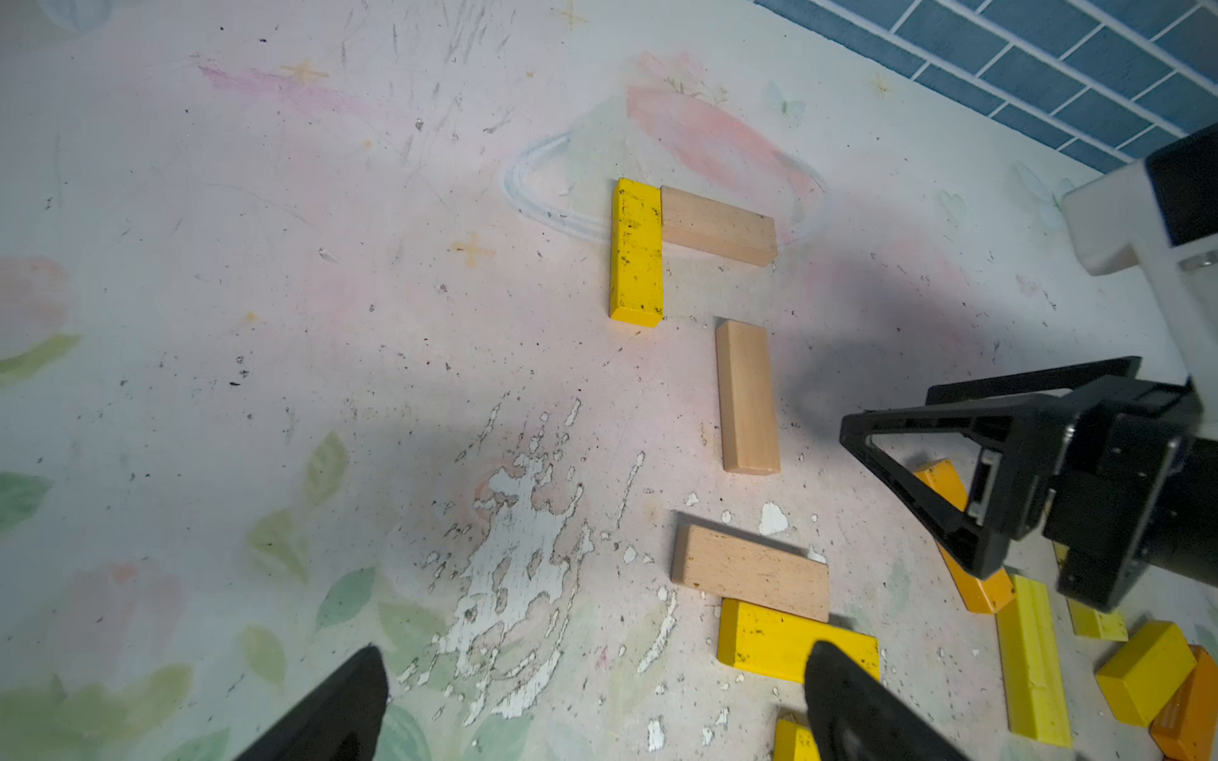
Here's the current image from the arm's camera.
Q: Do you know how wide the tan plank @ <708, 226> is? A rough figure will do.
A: approx. 3 cm
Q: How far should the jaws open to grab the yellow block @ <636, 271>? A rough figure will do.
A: approx. 3 cm
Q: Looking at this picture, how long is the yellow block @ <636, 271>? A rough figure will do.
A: approx. 9 cm
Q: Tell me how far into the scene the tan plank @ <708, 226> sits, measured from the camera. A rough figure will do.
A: approx. 29 cm
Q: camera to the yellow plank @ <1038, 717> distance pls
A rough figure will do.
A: approx. 26 cm
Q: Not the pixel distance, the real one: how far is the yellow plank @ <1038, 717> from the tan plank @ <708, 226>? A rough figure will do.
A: approx. 35 cm
